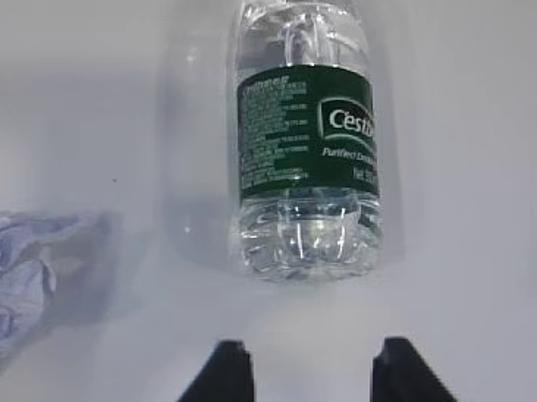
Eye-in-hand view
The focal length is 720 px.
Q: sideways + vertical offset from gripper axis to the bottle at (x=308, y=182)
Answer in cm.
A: right 0.2cm / down 3.5cm
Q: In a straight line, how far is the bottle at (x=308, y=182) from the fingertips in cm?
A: 16.7cm
